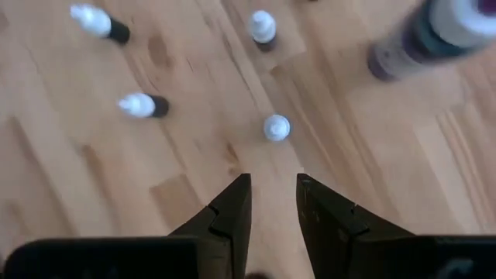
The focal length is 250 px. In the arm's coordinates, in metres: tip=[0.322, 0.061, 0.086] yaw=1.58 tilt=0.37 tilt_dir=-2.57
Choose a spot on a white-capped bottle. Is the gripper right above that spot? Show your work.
White-capped bottle: pixel (276, 127)
Where the gripper would land: (286, 157)
Offset right in the picture: about -0.004 m
Offset up in the picture: about 0.025 m
Picture right, in the arm's axes = (cos(yaw), sin(yaw)) = (cos(1.58), sin(1.58)) = (-0.009, 1.000)
Picture up, in the arm's axes = (-sin(yaw), cos(yaw)) = (-1.000, -0.009)
Move = offset right * picture right + offset up * picture up = -0.004 * (-0.009, 1.000) + 0.025 * (-1.000, -0.009) = (-0.025, -0.004) m
New position = tip + move = (0.322, 0.061) + (-0.025, -0.004) = (0.297, 0.057) m
Length of the move = sqrt((-0.025)^2 + (-0.004)^2) = 0.025 m
Lined up (within 0.02 m)? 0.025 >= 0.02, so no
